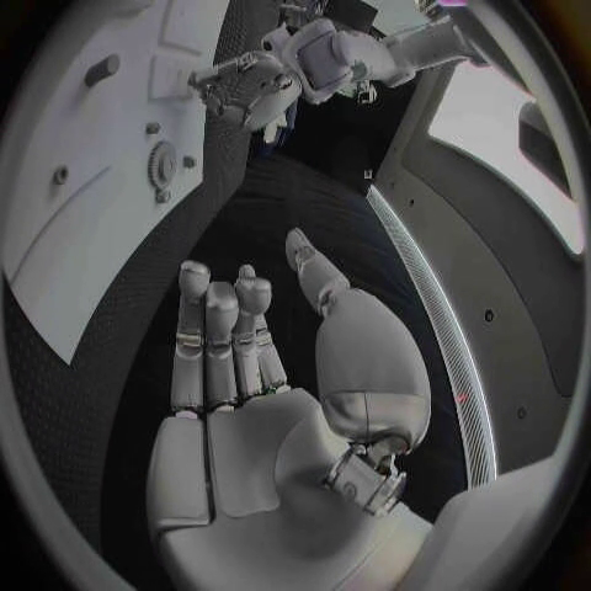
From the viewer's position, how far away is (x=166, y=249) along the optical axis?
10.91 inches

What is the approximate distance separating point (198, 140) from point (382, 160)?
3.315 metres

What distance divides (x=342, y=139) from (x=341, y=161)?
1.087 feet

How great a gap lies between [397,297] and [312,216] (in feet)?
3.430

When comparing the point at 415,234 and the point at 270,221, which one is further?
the point at 415,234

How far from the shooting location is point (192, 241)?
395mm

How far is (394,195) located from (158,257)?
2.852 m

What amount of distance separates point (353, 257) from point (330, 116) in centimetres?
225.8

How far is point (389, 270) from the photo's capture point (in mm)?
1594

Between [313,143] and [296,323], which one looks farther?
[313,143]

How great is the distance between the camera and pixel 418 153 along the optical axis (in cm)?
150.5

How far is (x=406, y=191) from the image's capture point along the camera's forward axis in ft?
5.875

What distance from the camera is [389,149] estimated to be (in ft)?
7.197

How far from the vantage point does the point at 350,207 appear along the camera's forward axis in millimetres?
2161

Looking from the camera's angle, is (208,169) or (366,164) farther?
(366,164)

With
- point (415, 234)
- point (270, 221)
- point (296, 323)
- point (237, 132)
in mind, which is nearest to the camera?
point (237, 132)

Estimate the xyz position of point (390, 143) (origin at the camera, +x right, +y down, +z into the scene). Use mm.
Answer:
(1785, -2175, 2161)

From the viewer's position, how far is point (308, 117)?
213.8 centimetres

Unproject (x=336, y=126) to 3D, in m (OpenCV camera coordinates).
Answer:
(0.780, -2.317, 2.207)

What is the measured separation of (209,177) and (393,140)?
10.652ft

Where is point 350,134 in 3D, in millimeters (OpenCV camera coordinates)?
(1028, -2233, 2254)

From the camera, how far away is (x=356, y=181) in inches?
100.63

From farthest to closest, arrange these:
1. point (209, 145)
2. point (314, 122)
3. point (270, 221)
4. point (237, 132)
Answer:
point (314, 122)
point (270, 221)
point (237, 132)
point (209, 145)
